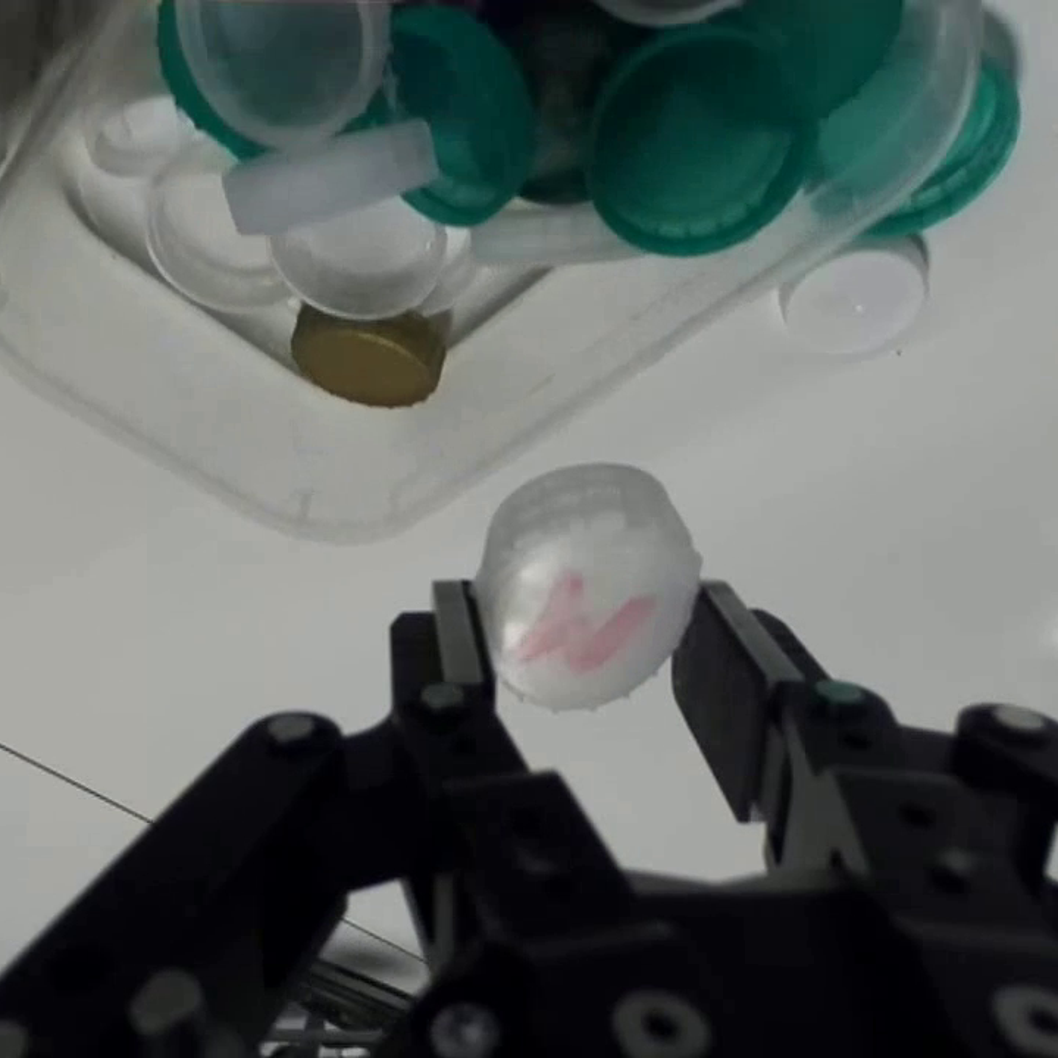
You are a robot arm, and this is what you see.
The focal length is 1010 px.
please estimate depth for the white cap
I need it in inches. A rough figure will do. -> 6in.
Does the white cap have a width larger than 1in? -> Yes.
